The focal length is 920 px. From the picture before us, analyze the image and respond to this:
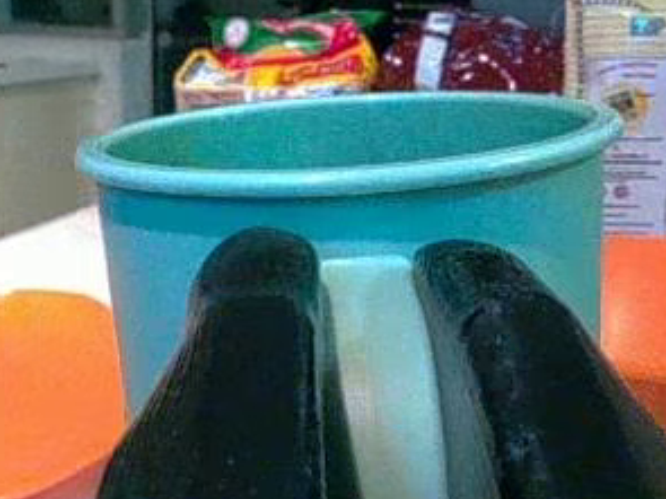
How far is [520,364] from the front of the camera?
0.238 ft

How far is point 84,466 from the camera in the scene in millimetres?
313

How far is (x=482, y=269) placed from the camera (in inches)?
3.69

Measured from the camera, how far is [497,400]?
0.070 metres

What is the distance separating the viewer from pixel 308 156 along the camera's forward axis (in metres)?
0.194

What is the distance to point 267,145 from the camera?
7.51 inches

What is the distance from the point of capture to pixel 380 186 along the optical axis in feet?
0.361

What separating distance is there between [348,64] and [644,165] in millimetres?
232

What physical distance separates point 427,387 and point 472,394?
0.014m

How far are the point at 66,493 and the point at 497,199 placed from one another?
0.240 m

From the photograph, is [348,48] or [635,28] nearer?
[635,28]

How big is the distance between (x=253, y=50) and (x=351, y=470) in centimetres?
64.9

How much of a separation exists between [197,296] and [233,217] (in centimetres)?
2.6

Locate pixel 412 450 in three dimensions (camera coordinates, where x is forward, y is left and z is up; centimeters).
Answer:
(8.4, -0.7, -1.8)

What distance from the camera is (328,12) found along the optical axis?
0.763 m

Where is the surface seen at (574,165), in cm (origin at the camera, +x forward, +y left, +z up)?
(12.8, -3.3, 1.2)

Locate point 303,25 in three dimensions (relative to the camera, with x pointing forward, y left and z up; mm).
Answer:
(728, 24, 179)

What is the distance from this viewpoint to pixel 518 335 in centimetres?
7.7

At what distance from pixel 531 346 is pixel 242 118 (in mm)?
122
